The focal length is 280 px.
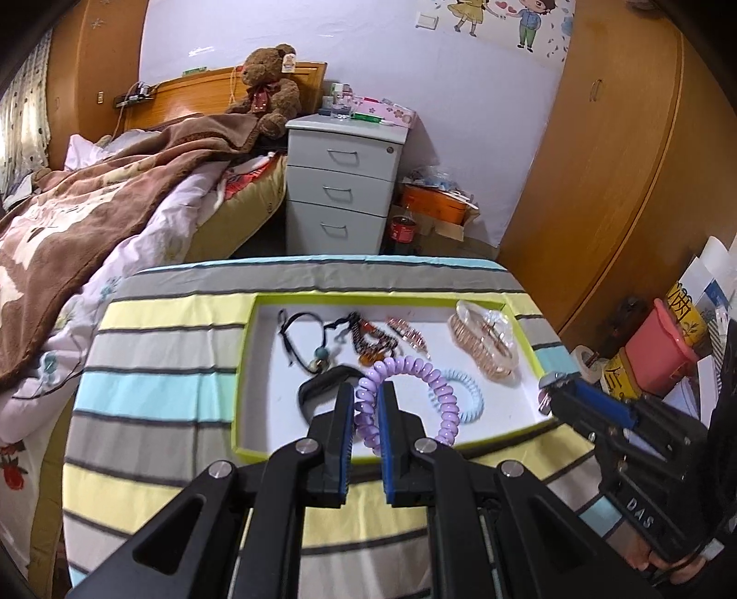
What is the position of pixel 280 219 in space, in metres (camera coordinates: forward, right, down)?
(1.091, -0.347, -0.404)

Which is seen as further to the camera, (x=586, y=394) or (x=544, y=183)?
(x=544, y=183)

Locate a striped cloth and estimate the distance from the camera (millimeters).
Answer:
[161, 392], 198 millimeters

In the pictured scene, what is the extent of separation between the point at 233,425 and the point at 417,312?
21.2 cm

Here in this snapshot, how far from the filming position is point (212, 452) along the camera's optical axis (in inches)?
6.95

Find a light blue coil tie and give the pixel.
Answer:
(470, 401)

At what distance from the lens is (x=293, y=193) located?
37.65 inches

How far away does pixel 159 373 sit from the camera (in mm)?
209

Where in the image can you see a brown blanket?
(69,231)

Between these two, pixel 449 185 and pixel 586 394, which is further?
pixel 449 185

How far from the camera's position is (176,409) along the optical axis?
0.19 metres

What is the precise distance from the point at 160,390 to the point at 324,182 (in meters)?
0.90

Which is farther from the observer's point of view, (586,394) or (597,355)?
(597,355)

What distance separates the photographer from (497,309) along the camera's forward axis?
12.36 inches

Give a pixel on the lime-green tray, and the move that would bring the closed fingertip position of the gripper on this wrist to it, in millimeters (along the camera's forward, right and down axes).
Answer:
(244, 369), offset (77, -94, 7)

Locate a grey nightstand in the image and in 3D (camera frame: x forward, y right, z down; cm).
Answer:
[341, 184], at (91.2, -8.0, -46.1)

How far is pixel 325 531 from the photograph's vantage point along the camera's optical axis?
0.15m

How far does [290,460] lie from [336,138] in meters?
0.96

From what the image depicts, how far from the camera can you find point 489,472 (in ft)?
0.22

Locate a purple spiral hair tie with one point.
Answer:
(442, 392)

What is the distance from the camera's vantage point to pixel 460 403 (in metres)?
0.24

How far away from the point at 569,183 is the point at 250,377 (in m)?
1.09

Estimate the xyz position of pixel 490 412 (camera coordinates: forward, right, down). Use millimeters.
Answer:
(241, 121, 91)
